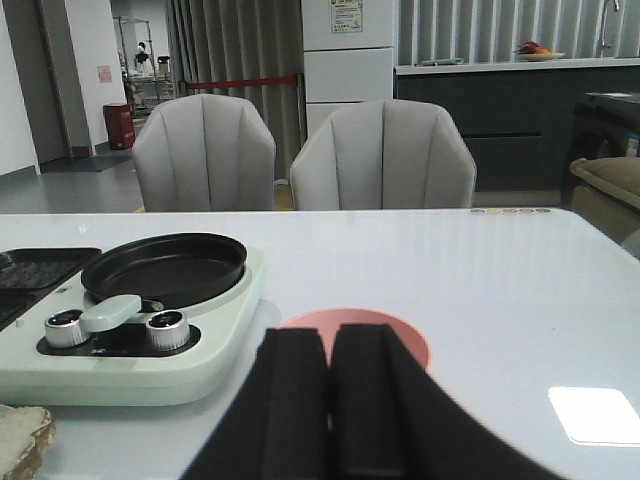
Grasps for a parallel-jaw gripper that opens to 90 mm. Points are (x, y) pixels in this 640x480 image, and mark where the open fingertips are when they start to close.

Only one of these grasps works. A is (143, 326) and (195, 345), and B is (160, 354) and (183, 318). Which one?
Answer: B

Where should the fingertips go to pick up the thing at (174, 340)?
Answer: [[158, 355], [196, 321]]

